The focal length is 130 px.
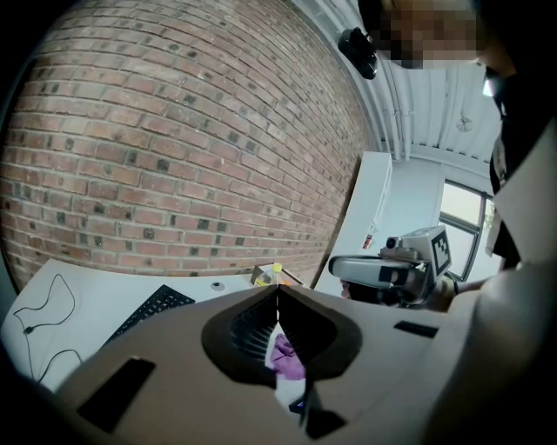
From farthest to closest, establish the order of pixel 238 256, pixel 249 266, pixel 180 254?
pixel 249 266, pixel 238 256, pixel 180 254

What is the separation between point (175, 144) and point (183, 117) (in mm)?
95

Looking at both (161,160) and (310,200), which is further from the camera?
(310,200)

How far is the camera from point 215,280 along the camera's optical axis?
0.517 meters

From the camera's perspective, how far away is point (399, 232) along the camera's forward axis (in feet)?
5.381

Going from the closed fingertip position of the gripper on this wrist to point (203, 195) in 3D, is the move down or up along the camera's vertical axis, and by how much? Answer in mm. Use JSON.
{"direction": "up", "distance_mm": 149}

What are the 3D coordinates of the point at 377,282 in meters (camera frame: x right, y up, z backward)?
(0.116, -0.071, -0.124)

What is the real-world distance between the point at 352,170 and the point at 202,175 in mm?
1312

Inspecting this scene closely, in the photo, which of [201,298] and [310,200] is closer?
[201,298]

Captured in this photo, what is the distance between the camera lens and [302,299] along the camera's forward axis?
0.081m

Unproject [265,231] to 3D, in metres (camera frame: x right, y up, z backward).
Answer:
(-0.066, -0.055, -0.688)

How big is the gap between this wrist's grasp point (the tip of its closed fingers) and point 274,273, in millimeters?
329

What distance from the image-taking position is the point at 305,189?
0.790m

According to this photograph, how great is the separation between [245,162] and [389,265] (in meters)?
0.547

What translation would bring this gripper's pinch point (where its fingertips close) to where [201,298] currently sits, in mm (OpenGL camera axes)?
(-283, -224, -281)

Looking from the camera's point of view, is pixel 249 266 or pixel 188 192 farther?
pixel 249 266

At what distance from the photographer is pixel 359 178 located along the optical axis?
1126 millimetres

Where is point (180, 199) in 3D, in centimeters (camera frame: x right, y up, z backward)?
(-33.8, 7.6, -39.1)

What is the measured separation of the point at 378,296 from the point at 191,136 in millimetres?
612

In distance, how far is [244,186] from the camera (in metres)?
0.536

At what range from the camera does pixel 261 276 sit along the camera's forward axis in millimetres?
426

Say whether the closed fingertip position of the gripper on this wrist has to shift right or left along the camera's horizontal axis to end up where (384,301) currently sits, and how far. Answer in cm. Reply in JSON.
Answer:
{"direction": "right", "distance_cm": 14.3}

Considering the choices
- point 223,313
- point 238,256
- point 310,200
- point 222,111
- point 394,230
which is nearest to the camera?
point 223,313

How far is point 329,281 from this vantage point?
1.180m

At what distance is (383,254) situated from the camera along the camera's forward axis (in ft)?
0.583

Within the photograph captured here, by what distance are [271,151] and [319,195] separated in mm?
502

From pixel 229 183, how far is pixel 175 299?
45.0 centimetres
